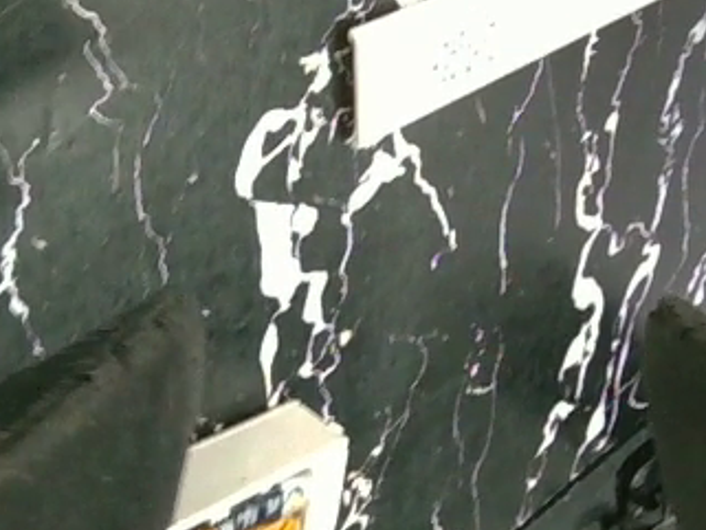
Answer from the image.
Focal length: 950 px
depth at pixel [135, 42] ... 6.7 in
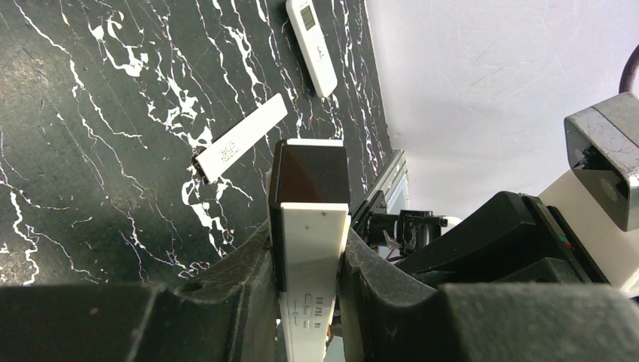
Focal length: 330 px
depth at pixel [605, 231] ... 5.6 in
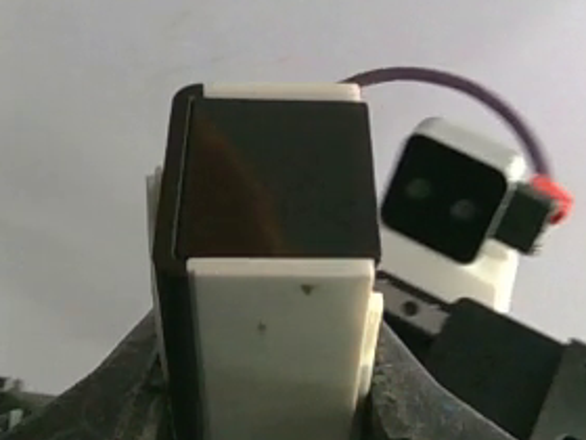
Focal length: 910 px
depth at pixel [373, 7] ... 30.1 in
